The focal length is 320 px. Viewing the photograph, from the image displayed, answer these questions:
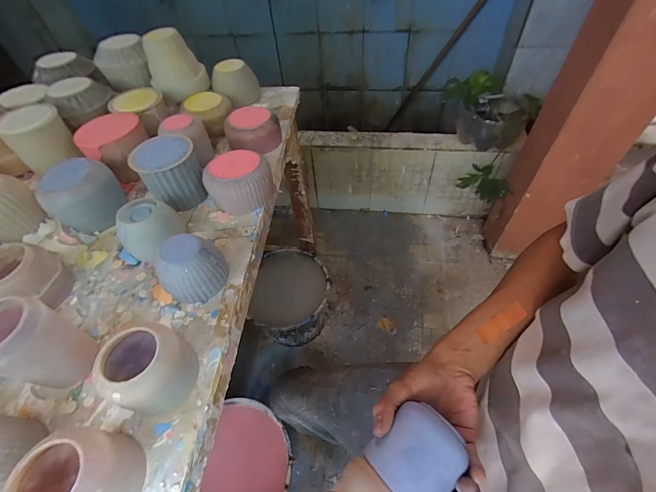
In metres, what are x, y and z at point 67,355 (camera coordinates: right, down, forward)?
(-0.286, 0.121, 0.348)

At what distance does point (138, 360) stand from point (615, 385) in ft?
1.299

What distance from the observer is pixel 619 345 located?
21.3 cm

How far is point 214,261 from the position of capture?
0.411 metres

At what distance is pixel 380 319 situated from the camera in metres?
1.208

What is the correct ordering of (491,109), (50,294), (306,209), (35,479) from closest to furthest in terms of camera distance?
(35,479)
(50,294)
(306,209)
(491,109)

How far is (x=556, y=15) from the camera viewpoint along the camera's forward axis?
104.9 centimetres

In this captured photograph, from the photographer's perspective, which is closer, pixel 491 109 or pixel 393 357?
pixel 393 357

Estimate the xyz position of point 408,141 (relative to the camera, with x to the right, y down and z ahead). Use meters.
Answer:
(0.329, -0.425, 1.289)

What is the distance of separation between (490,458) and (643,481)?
0.472 ft

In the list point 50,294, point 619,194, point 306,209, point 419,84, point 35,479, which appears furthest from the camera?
point 419,84

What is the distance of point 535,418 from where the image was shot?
0.912 feet

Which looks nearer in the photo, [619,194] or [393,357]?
[619,194]

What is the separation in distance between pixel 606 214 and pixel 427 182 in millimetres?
1093

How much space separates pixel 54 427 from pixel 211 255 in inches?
9.43

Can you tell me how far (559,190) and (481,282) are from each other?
0.438 m

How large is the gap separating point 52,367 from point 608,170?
4.318ft

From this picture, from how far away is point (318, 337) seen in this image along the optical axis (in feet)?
3.833

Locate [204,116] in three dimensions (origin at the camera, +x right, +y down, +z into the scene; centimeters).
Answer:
(-25.0, -26.0, 63.8)

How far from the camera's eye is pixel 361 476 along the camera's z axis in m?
0.274

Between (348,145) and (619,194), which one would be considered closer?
(619,194)

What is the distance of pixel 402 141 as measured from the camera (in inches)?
50.77

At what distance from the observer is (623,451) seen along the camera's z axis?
0.219 meters
